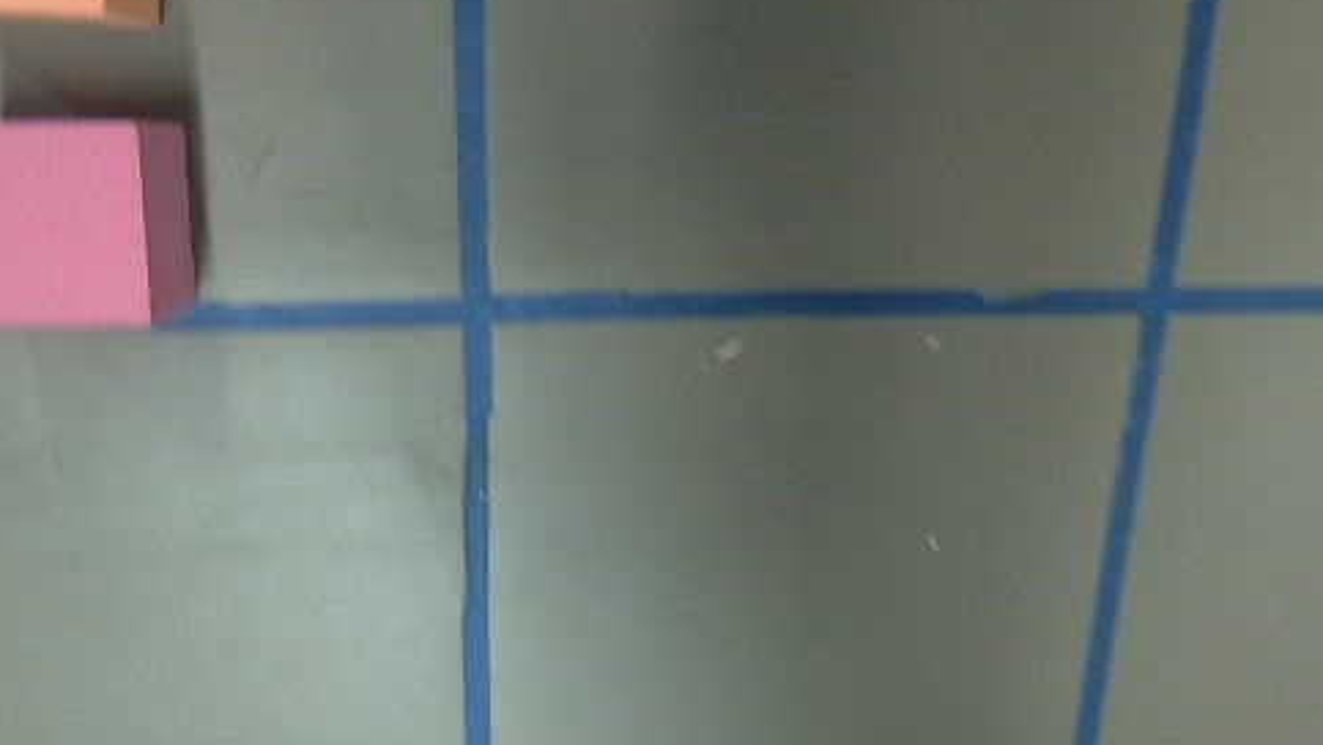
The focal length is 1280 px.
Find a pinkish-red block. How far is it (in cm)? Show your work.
Pixel: (61, 220)
Edge pixels: (60, 121), (60, 327)
Span in pixels = 327 - 121 = 206 px
Physical span ≈ 5.7 cm
Distance = focal length * physical span / span in pixels = 1280 * 5.7 / 206 = 35.4 cm
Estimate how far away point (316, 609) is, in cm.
46.7
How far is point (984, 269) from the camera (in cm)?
44.2
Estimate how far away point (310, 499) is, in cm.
45.3
